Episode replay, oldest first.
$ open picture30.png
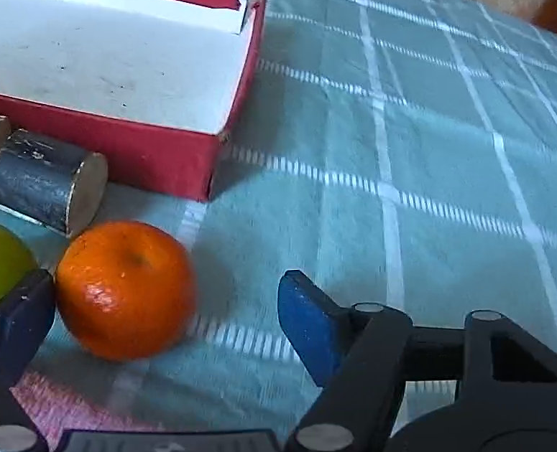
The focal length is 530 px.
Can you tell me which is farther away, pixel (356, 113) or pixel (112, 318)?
pixel (356, 113)
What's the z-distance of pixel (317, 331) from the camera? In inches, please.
roughly 4.3 inches
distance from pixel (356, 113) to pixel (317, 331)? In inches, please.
roughly 9.0 inches
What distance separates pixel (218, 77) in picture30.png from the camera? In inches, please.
roughly 11.9 inches
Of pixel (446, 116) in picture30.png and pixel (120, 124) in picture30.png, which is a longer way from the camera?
pixel (446, 116) in picture30.png
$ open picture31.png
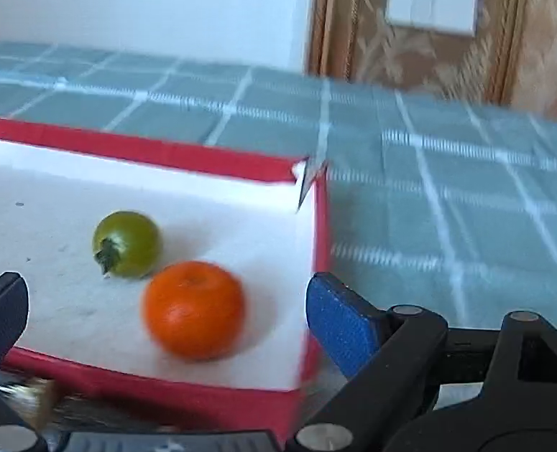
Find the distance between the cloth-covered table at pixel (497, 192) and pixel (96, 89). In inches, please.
roughly 15.2 inches
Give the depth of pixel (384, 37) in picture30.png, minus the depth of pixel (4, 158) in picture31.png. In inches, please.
4.1 inches
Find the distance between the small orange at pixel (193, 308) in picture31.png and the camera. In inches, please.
roughly 8.1 inches
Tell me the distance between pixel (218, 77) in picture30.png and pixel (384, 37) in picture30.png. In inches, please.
roughly 7.7 inches
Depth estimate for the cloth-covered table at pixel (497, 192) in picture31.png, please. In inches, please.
roughly 16.3 inches
